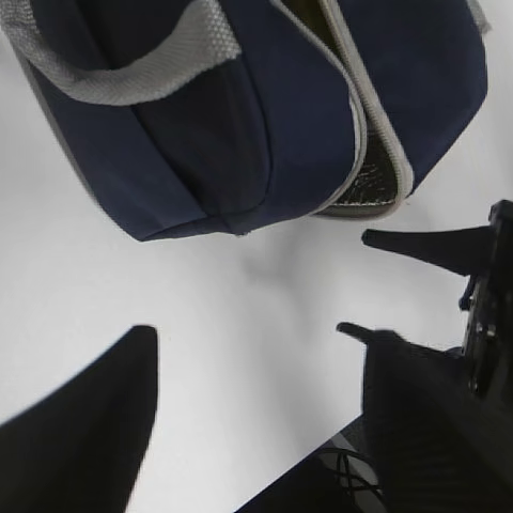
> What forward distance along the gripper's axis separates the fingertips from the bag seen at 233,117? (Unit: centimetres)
8.2cm
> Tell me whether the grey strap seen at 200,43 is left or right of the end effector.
left
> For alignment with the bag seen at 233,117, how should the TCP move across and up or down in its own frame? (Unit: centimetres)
left 1.1cm and up 4.7cm
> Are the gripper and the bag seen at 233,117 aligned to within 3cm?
no
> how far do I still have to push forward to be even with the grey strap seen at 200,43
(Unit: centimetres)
7.9cm
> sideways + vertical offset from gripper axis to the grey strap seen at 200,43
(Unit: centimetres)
left 2.1cm and up 7.1cm
